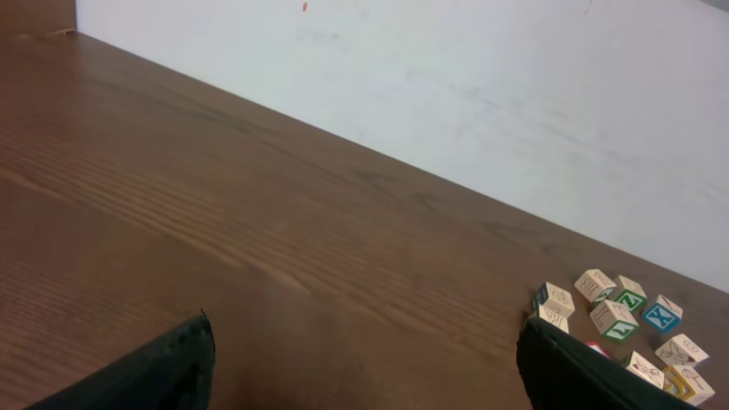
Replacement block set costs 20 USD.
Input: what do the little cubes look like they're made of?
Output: wood, painted in places
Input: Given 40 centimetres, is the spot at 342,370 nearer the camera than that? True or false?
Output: true
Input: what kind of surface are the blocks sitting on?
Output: a brown wood-look tabletop
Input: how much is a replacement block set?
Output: 20 USD
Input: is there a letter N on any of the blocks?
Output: yes
